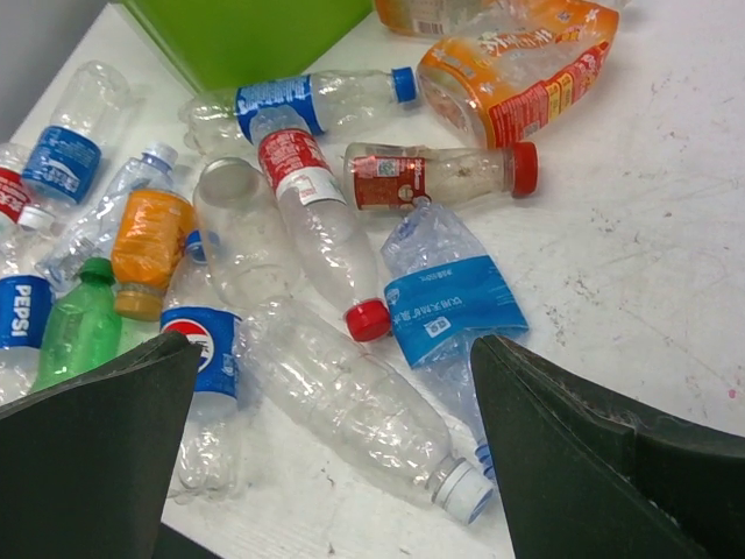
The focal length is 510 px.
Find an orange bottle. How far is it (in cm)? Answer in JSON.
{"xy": [158, 214], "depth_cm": 45.8}
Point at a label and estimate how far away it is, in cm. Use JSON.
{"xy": [66, 156], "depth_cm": 55.3}
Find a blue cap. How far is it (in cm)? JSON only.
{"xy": [405, 86], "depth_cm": 46.1}
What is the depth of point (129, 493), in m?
0.103
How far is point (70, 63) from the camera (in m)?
0.734
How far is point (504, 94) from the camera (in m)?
0.380
